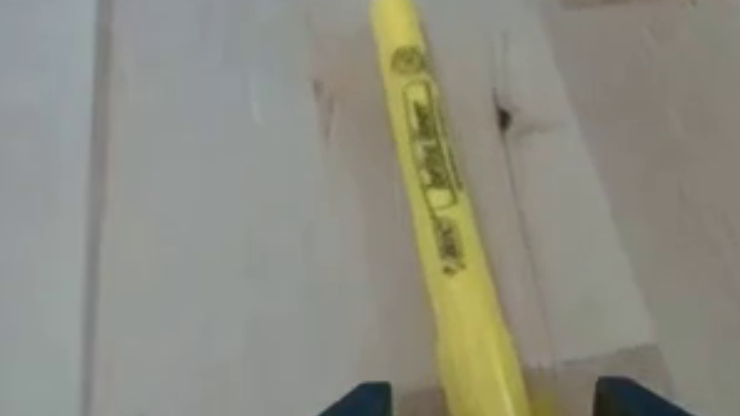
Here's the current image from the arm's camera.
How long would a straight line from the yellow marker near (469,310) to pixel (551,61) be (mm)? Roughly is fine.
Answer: 61 millimeters
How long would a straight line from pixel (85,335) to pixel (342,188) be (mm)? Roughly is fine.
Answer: 50 millimeters
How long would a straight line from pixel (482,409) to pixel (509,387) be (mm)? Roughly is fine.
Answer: 6 millimeters
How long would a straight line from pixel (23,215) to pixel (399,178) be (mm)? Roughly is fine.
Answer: 68 millimeters
